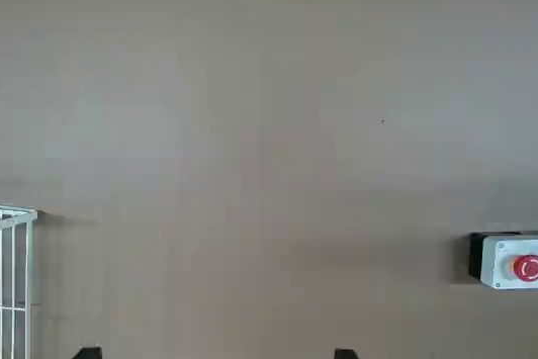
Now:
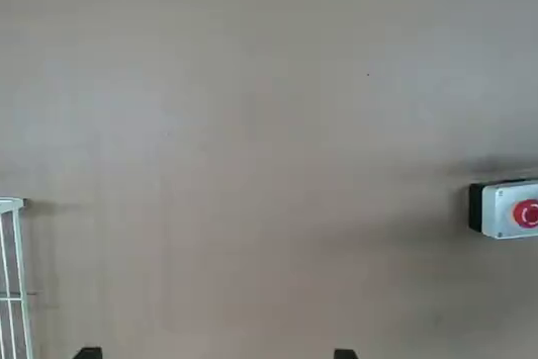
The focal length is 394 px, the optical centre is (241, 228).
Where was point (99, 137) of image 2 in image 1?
[118, 157]
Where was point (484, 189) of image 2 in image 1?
[485, 240]
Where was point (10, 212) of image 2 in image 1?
[24, 224]
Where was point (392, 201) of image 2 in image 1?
[397, 243]
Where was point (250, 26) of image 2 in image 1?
[274, 66]
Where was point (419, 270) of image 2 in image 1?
[417, 311]
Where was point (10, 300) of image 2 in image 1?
[14, 310]
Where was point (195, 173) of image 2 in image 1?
[209, 200]
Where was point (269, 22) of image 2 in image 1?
[292, 64]
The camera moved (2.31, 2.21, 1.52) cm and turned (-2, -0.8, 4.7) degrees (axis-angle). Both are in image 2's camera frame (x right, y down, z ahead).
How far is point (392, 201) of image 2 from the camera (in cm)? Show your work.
Same point in image 1: (397, 243)
Lens distortion: small
Without the rotation = (397, 243) rotated by (2, 0.8, -4.7) degrees = (404, 216)
Disparity in y = 216 - 201 = 15 px
Pixels from centre = 216 - 228 = -12 px
Depth = (focal length * move down - pixels from centre * move ahead) / disparity = (394 * 2.21 - (-12) * 1.52) / 15 = (870.74 - (-18.24)) / 15 = 888.98 / 15 = 59.3 cm
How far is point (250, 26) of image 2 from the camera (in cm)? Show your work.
Same point in image 1: (274, 66)
Lens distortion: small
Without the rotation = (274, 66) rotated by (2, 0.8, -4.7) degrees = (266, 47)
Disparity in y = 47 - 26 = 21 px
Pixels from centre = 47 - 228 = -181 px
Depth = (focal length * move down - pixels from centre * move ahead) / disparity = (394 * 2.21 - (-181) * 1.52) / 21 = (870.74 - (-275.12)) / 21 = 1145.86 / 21 = 54.6 cm
